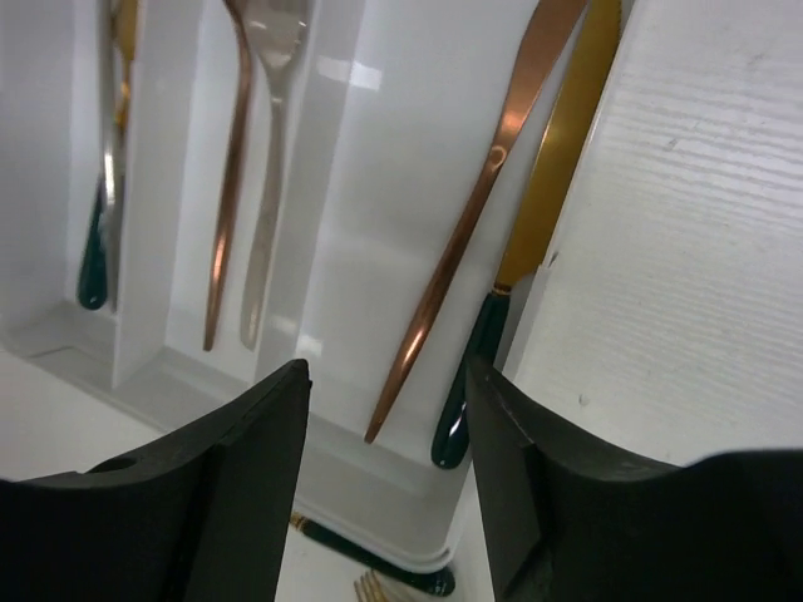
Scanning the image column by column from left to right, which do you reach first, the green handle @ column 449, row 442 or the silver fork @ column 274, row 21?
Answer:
The silver fork
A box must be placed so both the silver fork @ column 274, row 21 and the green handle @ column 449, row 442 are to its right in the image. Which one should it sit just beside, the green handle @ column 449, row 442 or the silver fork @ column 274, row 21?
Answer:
The silver fork
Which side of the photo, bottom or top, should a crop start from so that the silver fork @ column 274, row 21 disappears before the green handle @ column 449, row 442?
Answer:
Top
